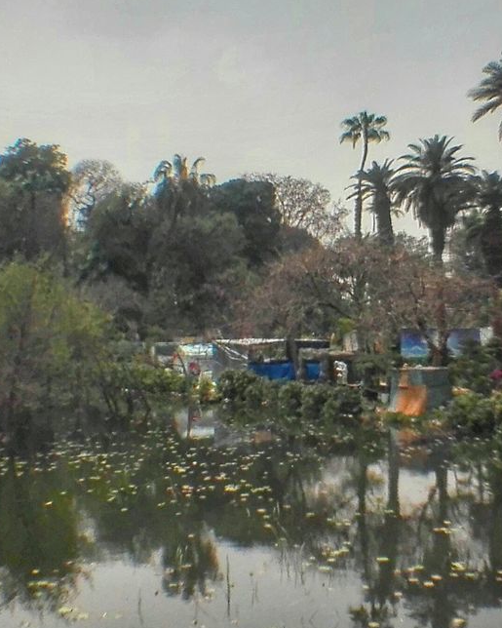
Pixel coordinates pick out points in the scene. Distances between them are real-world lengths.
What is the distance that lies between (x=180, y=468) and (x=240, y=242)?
34298mm

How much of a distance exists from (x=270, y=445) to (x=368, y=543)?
859 centimetres

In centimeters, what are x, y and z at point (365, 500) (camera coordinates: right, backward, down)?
(167, -1287, 274)

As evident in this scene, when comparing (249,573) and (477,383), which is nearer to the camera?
(249,573)

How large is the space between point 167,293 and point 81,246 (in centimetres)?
682

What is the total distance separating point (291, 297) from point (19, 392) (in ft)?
33.2

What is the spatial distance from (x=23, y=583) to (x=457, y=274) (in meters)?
18.9

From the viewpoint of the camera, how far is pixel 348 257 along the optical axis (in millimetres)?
27733

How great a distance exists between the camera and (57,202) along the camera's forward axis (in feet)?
181

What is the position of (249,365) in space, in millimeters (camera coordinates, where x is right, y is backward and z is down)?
(-55, -31574, 1815)

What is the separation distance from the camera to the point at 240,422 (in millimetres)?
23393

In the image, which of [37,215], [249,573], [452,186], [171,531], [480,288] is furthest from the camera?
[37,215]

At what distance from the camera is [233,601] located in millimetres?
8386

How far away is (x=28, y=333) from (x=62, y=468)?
530 cm

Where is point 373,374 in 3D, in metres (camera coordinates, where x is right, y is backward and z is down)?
(3.67, -26.46, 1.82)

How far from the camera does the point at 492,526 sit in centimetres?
1096

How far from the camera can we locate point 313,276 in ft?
92.2

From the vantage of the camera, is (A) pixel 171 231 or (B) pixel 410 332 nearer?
(B) pixel 410 332

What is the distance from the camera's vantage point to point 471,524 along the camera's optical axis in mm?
11110

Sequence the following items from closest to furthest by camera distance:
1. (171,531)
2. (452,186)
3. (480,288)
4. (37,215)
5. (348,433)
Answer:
1. (171,531)
2. (348,433)
3. (480,288)
4. (452,186)
5. (37,215)

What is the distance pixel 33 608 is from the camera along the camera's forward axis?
857 centimetres

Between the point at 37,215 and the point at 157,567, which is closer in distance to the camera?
the point at 157,567

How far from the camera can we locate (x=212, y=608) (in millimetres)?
8218
